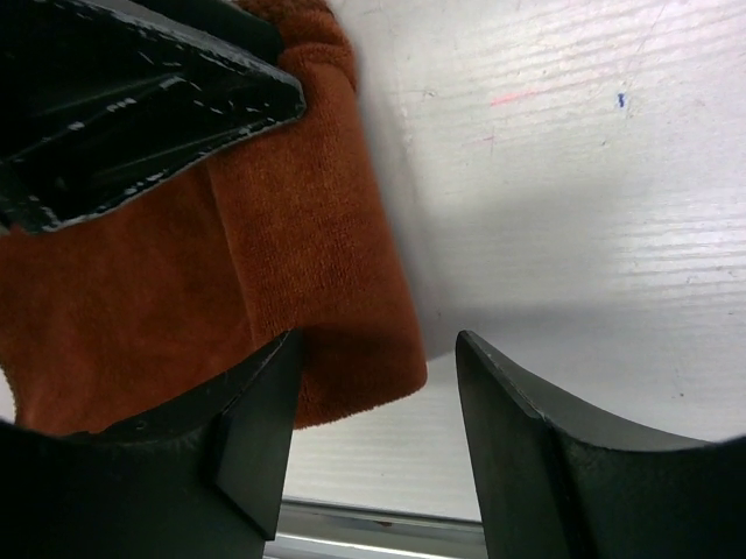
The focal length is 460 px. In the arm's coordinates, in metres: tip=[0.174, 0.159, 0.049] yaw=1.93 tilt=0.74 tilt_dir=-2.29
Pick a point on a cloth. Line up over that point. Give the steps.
Cloth: at (131, 305)
Spot straight below the gripper: (384, 336)
Error right in the picture ≈ -0.139 m
Error up in the picture ≈ -0.008 m (measured in the arm's xy plane; from this camera angle, the point appears above the landing spot)
Picture right, in the arm's axes = (cos(yaw), sin(yaw)) = (cos(1.93), sin(1.93)) = (-0.352, 0.936)
Picture up, in the arm's axes = (-sin(yaw), cos(yaw)) = (-0.936, -0.352)
Move = error right × picture right + error up × picture up = -0.139 × (-0.352, 0.936) + (-0.008) × (-0.936, -0.352) = (0.056, -0.127) m
Target = tip + move = (0.174, 0.159) + (0.056, -0.127) = (0.230, 0.032) m
Length of the move = √(0.056² + (-0.127)²) = 0.139 m
Lined up before moving (within 0.02 m)? 0.139 ≥ 0.02, so no
